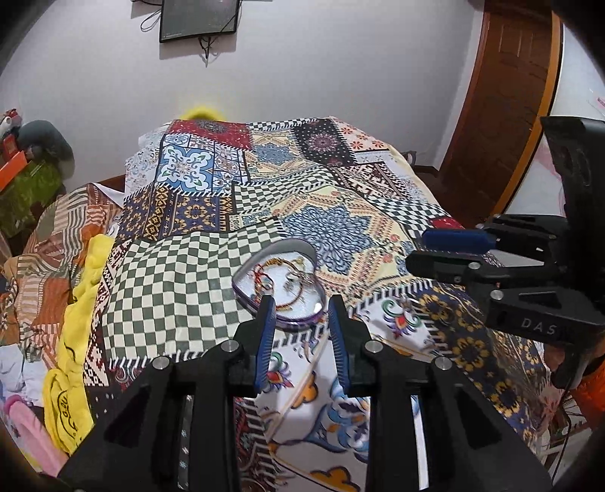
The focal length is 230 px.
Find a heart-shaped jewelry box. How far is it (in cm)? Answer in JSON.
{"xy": [282, 270], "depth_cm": 25.7}
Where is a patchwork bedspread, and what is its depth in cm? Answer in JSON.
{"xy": [213, 192], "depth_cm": 42.9}
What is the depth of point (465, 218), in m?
1.65
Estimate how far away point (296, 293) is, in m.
0.24
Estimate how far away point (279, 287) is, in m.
0.24
